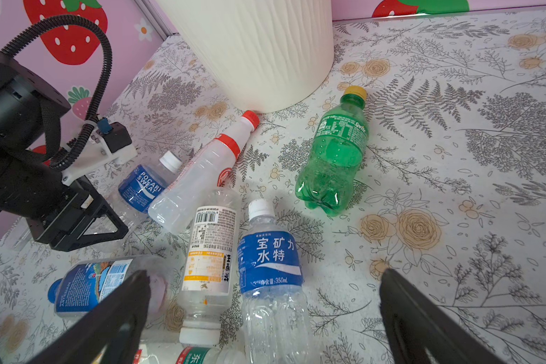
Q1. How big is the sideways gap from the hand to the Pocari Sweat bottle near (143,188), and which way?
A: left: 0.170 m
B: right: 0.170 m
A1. A: left: 0.170 m

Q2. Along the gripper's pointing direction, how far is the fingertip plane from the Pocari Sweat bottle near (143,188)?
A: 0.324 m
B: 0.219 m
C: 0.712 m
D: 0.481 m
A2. B: 0.219 m

